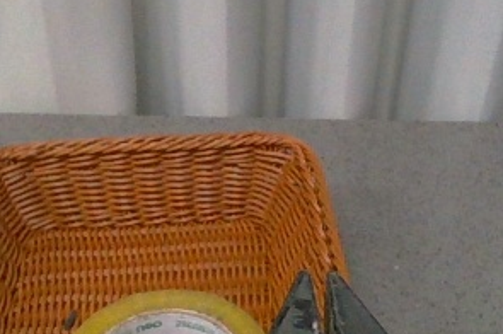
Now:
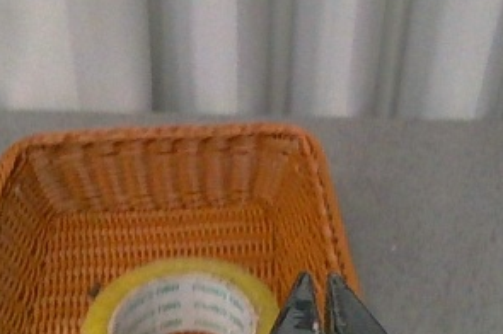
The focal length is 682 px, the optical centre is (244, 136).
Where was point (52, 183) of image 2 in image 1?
[25, 198]
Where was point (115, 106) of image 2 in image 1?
[96, 109]
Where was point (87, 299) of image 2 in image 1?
[62, 331]
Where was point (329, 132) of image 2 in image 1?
[326, 136]
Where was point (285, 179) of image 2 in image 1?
[279, 194]
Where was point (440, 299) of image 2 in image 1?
[448, 326]
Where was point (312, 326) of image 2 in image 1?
on the gripper
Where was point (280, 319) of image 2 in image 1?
on the gripper
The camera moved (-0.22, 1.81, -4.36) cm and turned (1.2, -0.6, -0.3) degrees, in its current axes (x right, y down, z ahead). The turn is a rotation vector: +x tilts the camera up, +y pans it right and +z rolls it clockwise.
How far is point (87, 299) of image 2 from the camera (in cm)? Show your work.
Same point in image 1: (62, 331)
Lens distortion: small
With the camera's turn undone = (62, 331) rotated by (-1.2, 0.6, 0.3) degrees = (67, 345)
Disparity in y = 345 - 299 = 46 px
Pixels from centre = 345 - 136 = 209 px
Depth = (focal length * move down - pixels from centre * move ahead) / disparity = (682 * 1.81 - 209 * (-4.36)) / 46 = (1234.42 - (-911.24)) / 46 = 2145.66 / 46 = 46.6 cm
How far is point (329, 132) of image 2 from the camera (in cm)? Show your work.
Same point in image 1: (326, 136)
Lens distortion: small
With the camera's turn undone = (326, 136) rotated by (-1.2, 0.6, 0.3) degrees = (333, 151)
Disparity in y = 151 - 132 = 19 px
Pixels from centre = 151 - 136 = 15 px
Depth = (focal length * move down - pixels from centre * move ahead) / disparity = (682 * 1.81 - 15 * (-4.36)) / 19 = (1234.42 - (-65.4)) / 19 = 1299.82 / 19 = 68.4 cm
